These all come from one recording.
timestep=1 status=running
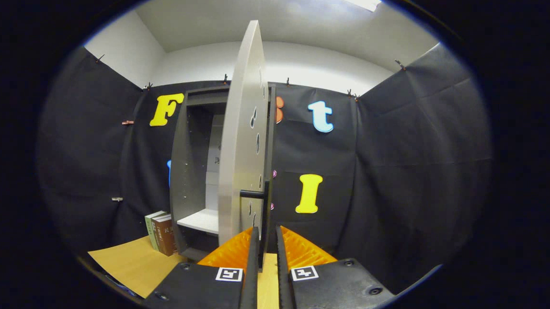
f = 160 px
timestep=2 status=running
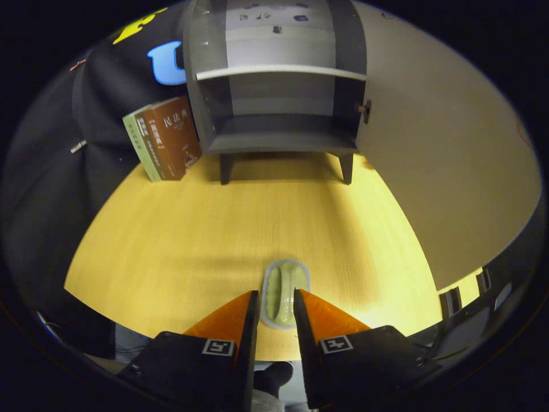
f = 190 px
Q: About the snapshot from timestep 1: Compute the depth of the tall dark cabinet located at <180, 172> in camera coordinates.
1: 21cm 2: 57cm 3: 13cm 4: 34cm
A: 2
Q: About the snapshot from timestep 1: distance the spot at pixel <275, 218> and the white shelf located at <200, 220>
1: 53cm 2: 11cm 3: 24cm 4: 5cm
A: 1
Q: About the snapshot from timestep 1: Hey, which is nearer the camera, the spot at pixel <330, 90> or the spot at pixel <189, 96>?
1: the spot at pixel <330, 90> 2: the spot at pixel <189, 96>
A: 2
